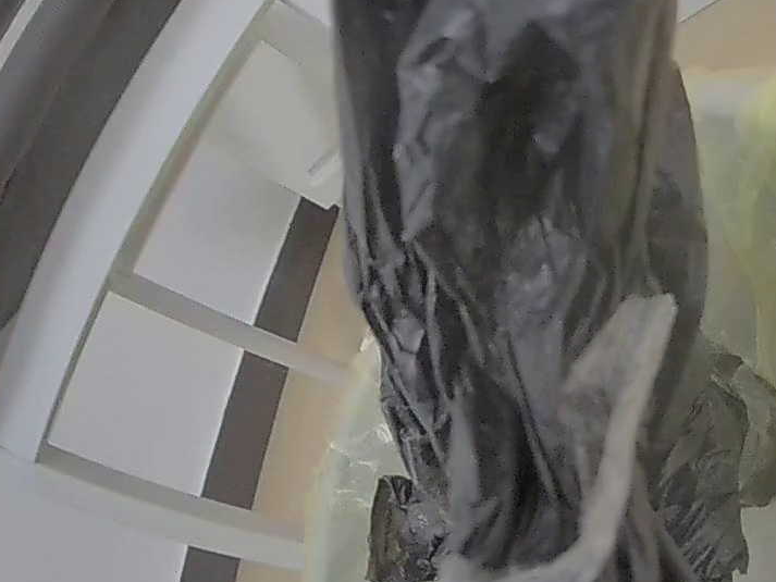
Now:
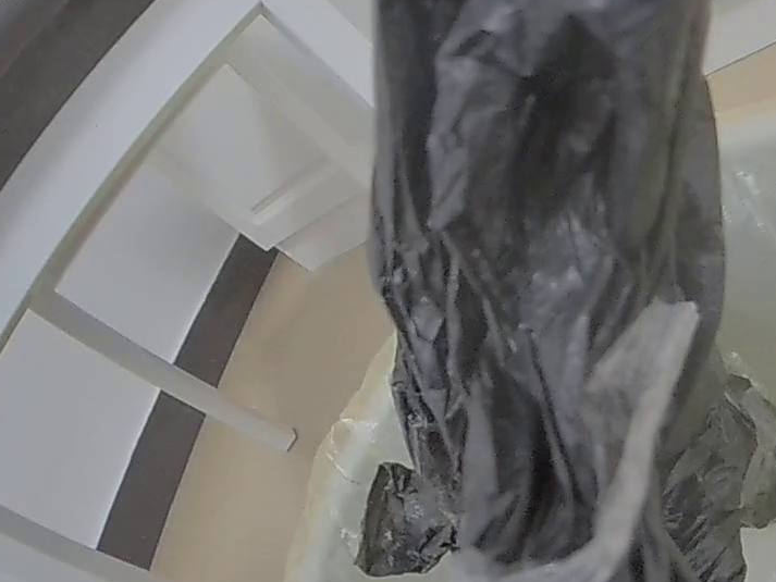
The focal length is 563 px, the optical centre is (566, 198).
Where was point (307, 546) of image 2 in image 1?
[359, 458]
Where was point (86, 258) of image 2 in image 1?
[157, 239]
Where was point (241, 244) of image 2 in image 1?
[303, 205]
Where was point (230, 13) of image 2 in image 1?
[249, 5]
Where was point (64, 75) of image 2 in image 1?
[111, 83]
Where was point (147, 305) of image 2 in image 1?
[221, 274]
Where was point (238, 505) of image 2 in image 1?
[325, 447]
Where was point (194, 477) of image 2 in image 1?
[283, 426]
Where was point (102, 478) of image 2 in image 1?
[199, 437]
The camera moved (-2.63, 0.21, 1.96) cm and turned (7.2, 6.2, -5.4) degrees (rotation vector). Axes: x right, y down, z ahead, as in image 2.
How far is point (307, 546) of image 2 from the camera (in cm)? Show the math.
In image 1: (359, 458)
Lens distortion: too large to triangulate
Depth ≈ 15.5 cm
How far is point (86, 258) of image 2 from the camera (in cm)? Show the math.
In image 1: (157, 239)
Lens distortion: too large to triangulate
Depth ≈ 78.4 cm
